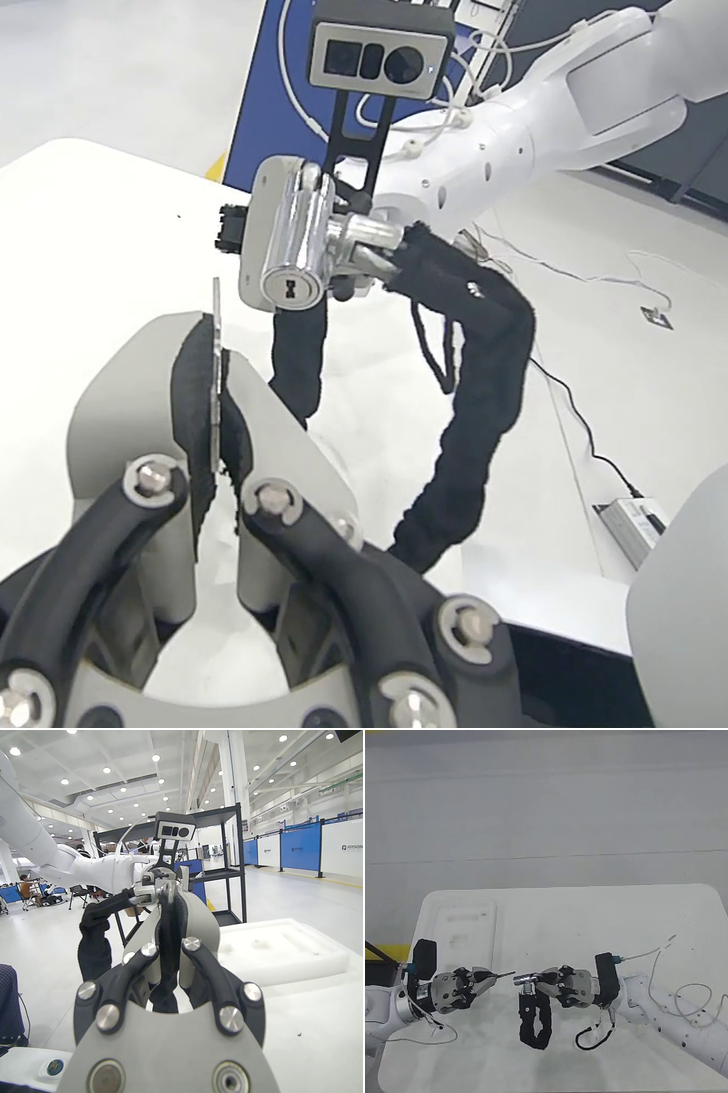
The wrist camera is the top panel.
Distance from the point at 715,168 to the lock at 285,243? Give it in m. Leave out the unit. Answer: 4.78
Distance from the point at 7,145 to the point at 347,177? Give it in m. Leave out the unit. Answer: 2.11
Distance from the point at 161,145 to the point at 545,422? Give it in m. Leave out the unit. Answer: 1.87
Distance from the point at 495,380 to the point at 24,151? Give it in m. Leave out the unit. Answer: 2.24
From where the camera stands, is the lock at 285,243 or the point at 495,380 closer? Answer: lock at 285,243
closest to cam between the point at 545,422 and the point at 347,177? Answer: point at 347,177
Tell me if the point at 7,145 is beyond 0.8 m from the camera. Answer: yes
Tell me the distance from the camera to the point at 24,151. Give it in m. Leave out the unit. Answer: 1.78
